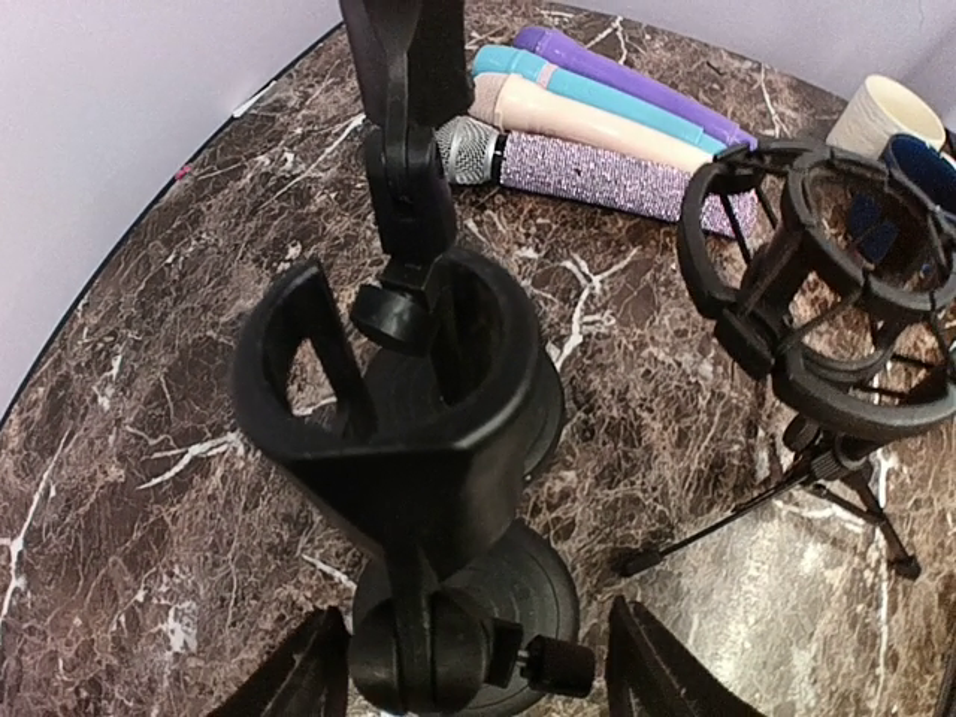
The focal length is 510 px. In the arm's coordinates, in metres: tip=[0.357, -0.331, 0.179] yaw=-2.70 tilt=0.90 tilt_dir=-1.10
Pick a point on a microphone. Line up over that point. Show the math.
Microphone: pixel (529, 163)
Where the gripper would land: (478, 632)
Gap right in the picture ≈ 0.036 m
Gap up in the picture ≈ 0.274 m
Picture right, in the arm's axes = (cos(yaw), sin(yaw)) = (cos(-2.70), sin(-2.70)) = (-0.904, -0.427)
Picture up, in the arm's axes = (-sin(yaw), cos(yaw)) = (0.427, -0.904)
Move = gap right × picture right + gap up × picture up = 0.036 × (-0.904, -0.427) + 0.274 × (0.427, -0.904) = (0.084, -0.263) m
New position = tip + move = (0.357, -0.331) + (0.084, -0.263) = (0.441, -0.594) m
Distance to move = √(0.084² + (-0.263)²) = 0.276 m
Lined up to begin with (within 0.02 m)? 0.276 ≥ 0.02, so no
